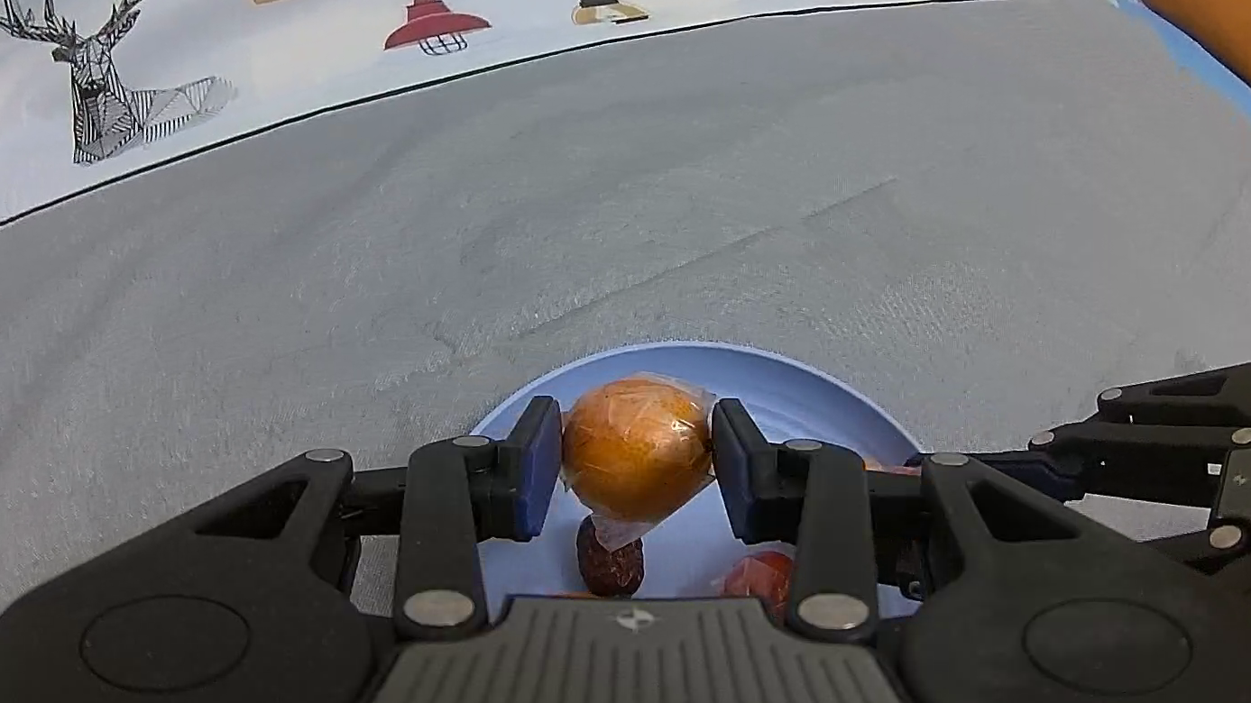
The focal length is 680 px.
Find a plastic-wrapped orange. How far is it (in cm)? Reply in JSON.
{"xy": [638, 435], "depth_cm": 13.9}
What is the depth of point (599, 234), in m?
0.343
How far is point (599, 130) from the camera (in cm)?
40.6
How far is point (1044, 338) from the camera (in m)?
0.335
